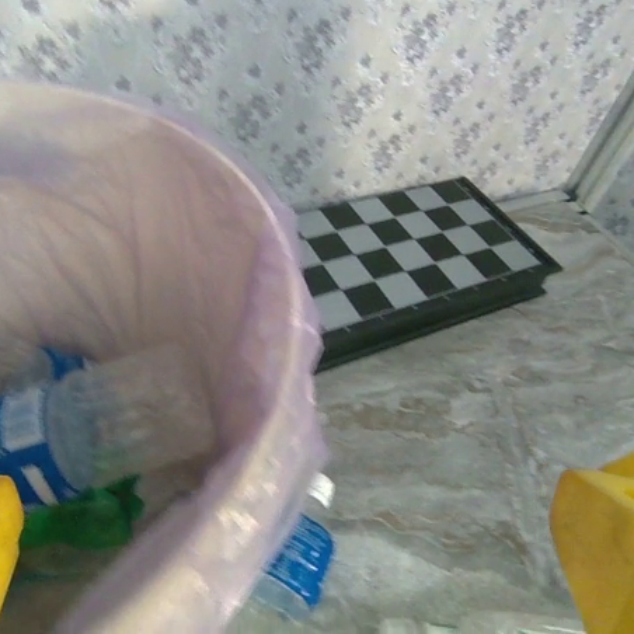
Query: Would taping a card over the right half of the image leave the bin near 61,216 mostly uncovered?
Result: yes
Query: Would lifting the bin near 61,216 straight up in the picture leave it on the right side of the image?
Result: no
